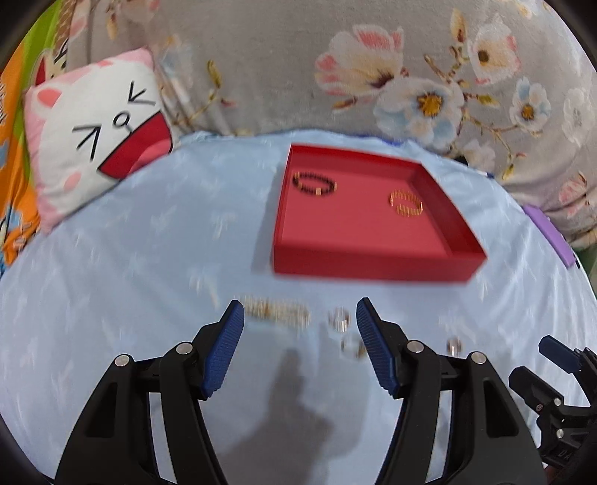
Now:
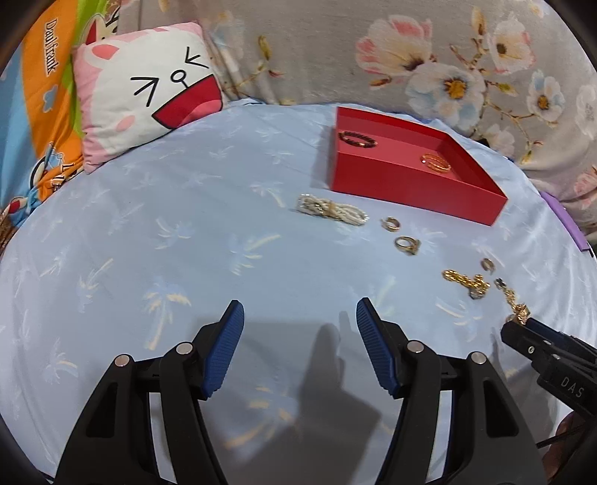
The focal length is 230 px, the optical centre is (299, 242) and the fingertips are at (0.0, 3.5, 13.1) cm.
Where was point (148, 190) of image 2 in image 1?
[95, 275]
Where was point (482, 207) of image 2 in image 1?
[456, 270]
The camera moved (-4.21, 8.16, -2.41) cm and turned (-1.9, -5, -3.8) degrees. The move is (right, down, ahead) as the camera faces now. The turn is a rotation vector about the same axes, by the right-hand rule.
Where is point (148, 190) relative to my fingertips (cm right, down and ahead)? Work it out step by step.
Match in image 1: (95, 275)
Lens distortion: too large to triangulate
Estimated depth: about 23.5 cm
Right of the camera: about -18.6 cm
Down from the camera: about -6.4 cm
Offset = (right, down, depth) - fingertips = (-18.6, -6.4, 23.5) - (0.0, 3.5, 13.1) = (-18.6, -9.9, 10.4) cm
Between the fingers? no
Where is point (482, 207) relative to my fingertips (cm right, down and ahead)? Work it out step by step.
Match in image 1: (456, 270)
Lens distortion: too large to triangulate
Estimated depth: about 22.2 cm
Right of the camera: about 23.4 cm
Down from the camera: about -4.4 cm
Offset = (right, down, depth) - fingertips = (23.4, -4.4, 22.2) - (0.0, 3.5, 13.1) = (23.4, -7.9, 9.1) cm
Between the fingers? no
